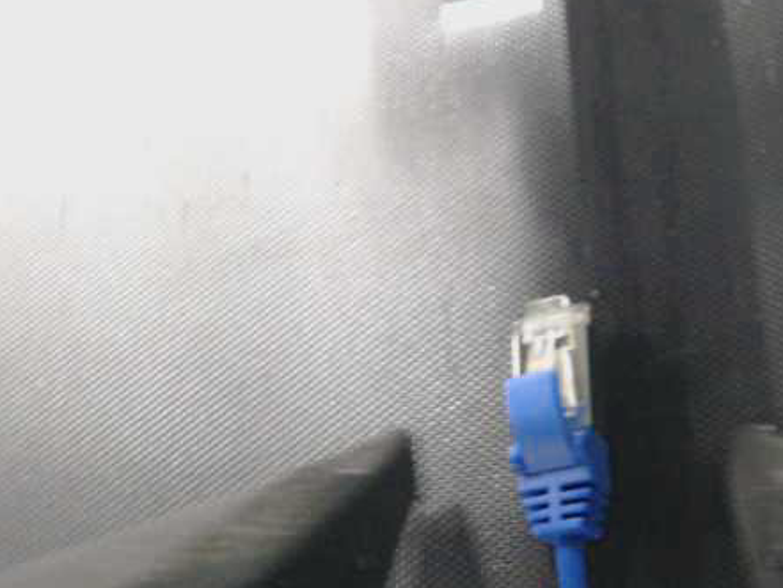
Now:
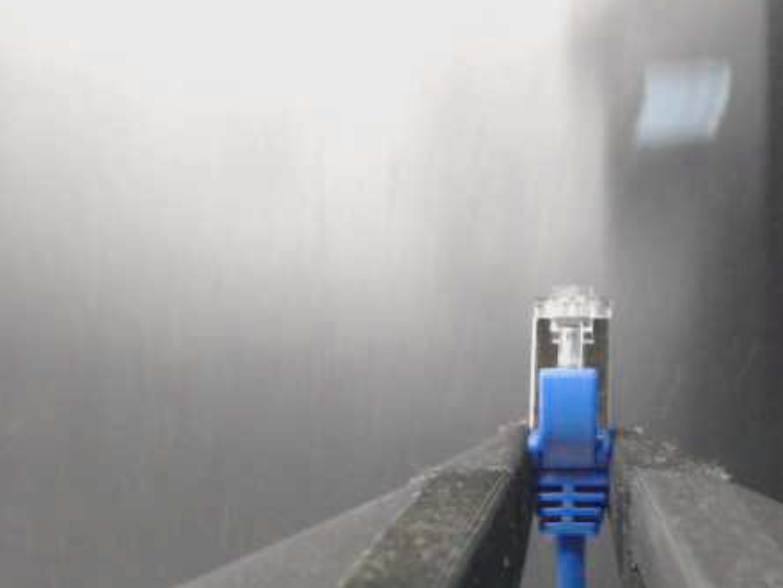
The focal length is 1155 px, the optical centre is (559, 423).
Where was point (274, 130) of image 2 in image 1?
out of view
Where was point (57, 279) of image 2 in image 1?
out of view
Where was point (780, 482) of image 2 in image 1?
[665, 348]
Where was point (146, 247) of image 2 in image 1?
out of view
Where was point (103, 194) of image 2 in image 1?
out of view
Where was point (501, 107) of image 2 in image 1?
out of view
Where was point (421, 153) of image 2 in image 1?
out of view
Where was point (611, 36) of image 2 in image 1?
out of view
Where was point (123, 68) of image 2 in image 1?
out of view
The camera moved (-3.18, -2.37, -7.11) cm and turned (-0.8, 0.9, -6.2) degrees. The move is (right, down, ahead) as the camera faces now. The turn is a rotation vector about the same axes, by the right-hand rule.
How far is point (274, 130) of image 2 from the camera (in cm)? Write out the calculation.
Match in image 1: out of view, so can't triangulate
Depth ≈ 26.7 cm
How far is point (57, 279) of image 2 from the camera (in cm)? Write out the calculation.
Match in image 1: out of view, so can't triangulate
Depth ≈ 26.4 cm
